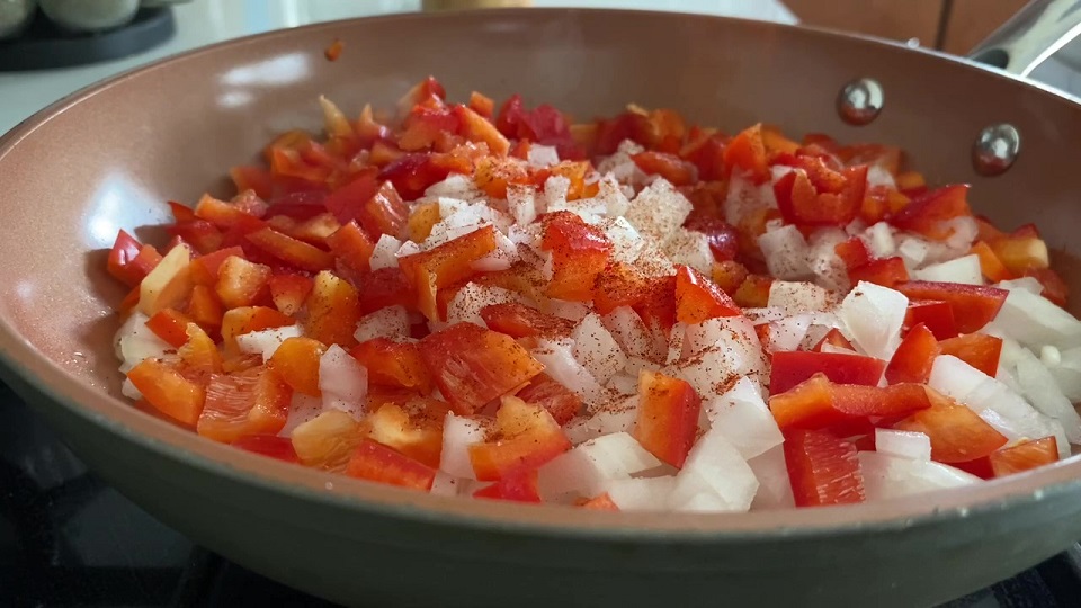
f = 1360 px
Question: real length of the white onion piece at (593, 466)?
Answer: I make the white onion piece at (593, 466) about 2 centimetres.

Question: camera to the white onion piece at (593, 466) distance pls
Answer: It's roughly 23 centimetres from the lens.

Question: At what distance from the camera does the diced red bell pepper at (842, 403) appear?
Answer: Depth: 24 centimetres.

